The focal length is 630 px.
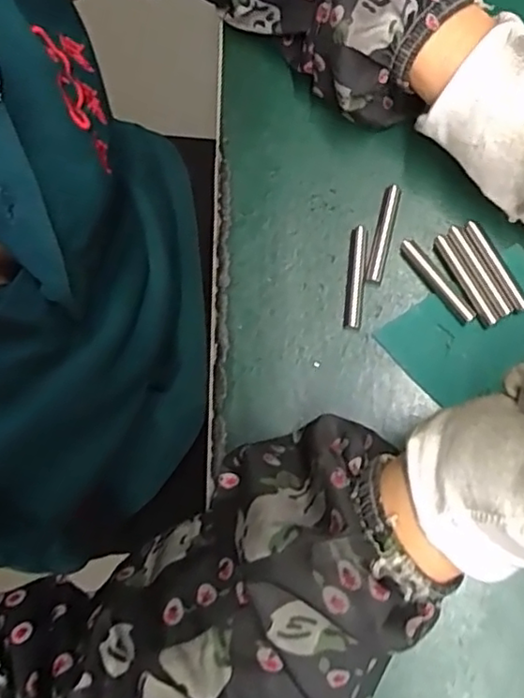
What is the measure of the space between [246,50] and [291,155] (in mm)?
64

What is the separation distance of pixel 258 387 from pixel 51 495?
0.325 feet

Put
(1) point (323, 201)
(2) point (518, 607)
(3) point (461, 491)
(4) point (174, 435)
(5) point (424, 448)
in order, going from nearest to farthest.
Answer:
(3) point (461, 491) < (5) point (424, 448) < (2) point (518, 607) < (1) point (323, 201) < (4) point (174, 435)

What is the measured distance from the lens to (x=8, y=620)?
10.00 inches

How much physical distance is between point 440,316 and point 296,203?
0.088 m

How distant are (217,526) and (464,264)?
153mm

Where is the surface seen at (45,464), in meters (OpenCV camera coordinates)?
(-0.089, 0.046, 0.289)

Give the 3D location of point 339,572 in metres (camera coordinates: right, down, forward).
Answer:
(0.024, 0.063, 0.186)

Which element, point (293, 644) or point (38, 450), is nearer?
point (293, 644)

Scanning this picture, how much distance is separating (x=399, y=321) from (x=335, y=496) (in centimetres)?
10.8

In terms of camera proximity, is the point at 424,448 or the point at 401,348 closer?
the point at 424,448

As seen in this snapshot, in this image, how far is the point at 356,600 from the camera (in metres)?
0.185

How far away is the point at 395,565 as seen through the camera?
0.642ft

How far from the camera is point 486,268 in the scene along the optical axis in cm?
27.3

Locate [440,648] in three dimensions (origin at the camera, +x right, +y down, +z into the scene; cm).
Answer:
(7.5, 12.2, 26.4)

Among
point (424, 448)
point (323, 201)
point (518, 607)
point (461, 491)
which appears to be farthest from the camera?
point (323, 201)

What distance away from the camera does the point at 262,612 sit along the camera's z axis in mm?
203

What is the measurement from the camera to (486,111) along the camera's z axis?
0.749 ft

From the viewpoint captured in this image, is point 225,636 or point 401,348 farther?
point 401,348

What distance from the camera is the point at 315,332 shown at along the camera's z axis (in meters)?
0.292

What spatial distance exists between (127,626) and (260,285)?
14.6 centimetres

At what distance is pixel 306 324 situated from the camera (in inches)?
11.52

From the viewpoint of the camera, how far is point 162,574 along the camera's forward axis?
0.245 metres
